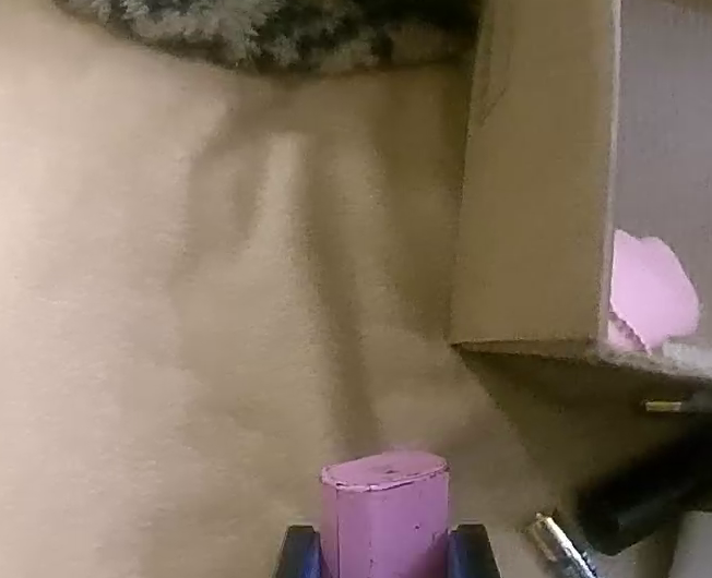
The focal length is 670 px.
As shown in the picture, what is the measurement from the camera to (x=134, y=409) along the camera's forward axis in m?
0.169

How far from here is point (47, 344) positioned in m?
0.174

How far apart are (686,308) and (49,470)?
18.9cm

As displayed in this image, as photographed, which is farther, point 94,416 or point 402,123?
point 402,123

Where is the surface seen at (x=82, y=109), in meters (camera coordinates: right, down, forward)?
(-0.091, -0.062, 0.206)

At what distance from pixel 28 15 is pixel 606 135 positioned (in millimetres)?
226

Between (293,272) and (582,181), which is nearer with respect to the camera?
(582,181)

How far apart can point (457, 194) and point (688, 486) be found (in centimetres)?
10.9

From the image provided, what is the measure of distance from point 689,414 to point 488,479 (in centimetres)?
6.7

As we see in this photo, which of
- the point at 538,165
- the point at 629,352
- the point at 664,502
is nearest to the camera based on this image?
the point at 629,352

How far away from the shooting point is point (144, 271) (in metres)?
0.185

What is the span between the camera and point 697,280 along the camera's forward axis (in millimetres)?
197

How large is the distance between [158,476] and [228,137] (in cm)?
10.4

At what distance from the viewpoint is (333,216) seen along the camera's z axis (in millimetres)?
195

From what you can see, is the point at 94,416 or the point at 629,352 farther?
the point at 94,416

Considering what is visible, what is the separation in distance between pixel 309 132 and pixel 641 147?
107 mm

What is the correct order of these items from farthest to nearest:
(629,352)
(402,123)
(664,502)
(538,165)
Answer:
(402,123), (664,502), (538,165), (629,352)

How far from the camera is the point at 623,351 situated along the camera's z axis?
0.315ft

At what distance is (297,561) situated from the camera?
0.105 m

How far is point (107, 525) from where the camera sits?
0.157 m

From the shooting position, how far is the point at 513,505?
0.167 metres

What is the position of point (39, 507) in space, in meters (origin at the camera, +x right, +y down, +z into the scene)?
(-0.084, 0.056, 0.157)

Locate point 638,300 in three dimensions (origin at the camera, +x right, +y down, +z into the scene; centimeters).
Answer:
(7.9, 0.2, 17.8)
